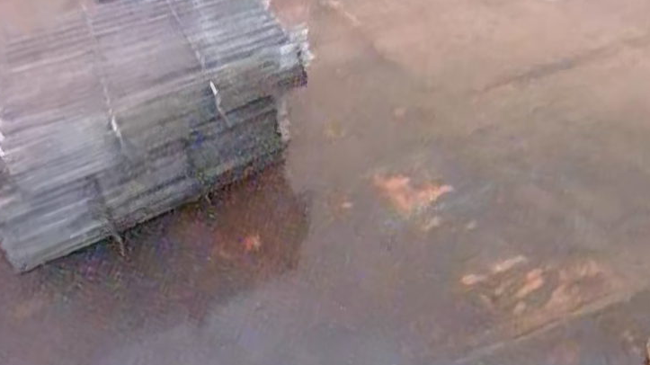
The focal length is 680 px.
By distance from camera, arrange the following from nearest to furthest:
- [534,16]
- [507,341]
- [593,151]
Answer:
[507,341] < [593,151] < [534,16]

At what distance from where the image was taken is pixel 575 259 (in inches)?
27.73

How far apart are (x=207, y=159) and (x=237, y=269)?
13.1 cm

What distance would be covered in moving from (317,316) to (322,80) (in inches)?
16.99

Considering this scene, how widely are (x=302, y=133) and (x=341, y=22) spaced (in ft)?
1.095

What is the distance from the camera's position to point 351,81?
1031mm

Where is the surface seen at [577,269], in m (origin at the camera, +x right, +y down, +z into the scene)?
(0.257, 0.088, 0.696)

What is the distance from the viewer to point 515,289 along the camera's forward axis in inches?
26.45

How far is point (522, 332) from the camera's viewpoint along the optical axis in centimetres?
64.1

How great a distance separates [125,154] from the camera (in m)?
0.744

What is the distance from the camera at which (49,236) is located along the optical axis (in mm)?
752

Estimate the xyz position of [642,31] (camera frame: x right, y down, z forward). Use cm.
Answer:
(50.8, -24.3, 108.8)

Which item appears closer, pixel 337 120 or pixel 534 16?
pixel 337 120

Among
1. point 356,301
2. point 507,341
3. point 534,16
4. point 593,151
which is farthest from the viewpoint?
point 534,16

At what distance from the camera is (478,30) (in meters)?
1.187

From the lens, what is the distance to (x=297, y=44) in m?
0.809

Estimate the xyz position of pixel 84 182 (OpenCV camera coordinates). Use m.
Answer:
(-0.265, 0.000, 0.744)

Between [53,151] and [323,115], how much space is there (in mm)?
385

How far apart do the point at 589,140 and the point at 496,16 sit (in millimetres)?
371

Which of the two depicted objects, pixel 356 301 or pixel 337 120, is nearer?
pixel 356 301

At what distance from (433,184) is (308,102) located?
25.8 cm

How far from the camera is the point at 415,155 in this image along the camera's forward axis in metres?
0.884

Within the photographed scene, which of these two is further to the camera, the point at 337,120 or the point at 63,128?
the point at 337,120
